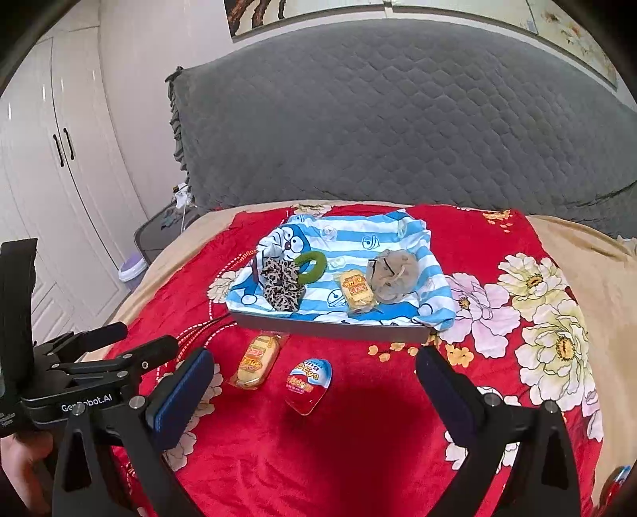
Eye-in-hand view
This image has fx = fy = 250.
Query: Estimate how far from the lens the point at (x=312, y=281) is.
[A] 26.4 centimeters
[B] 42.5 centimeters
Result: B
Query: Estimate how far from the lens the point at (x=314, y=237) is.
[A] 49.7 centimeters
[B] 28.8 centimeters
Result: A
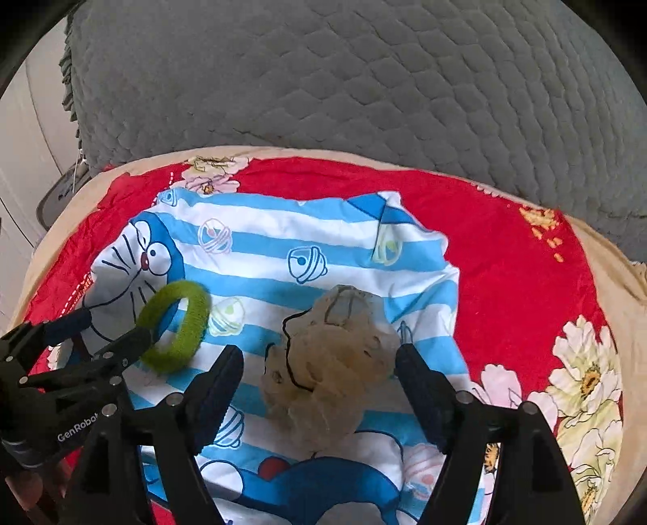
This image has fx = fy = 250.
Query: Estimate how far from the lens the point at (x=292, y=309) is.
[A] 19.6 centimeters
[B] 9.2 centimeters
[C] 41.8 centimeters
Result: A
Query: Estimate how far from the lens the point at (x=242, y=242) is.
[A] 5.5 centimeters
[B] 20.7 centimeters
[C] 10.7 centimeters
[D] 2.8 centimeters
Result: B
